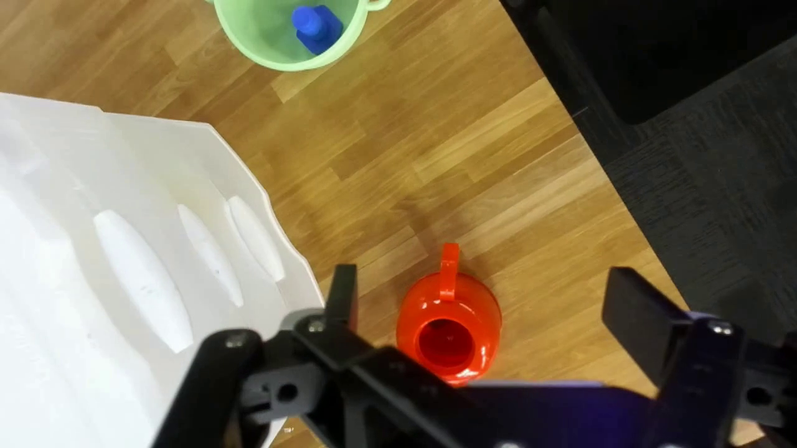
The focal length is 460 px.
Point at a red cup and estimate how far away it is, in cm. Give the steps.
Pixel: (449, 316)
Edges: (413, 285), (496, 350)
Size in the image = sqrt((496 - 413)^2 + (350 - 285)^2) = 105 px
Actual size: about 10.5 cm
Depth = focal length * actual size / size in the image = 460 * 10.5 / 105 = 46.0 cm
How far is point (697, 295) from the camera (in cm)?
122.2
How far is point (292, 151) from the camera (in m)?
0.527
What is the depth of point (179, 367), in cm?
23.8
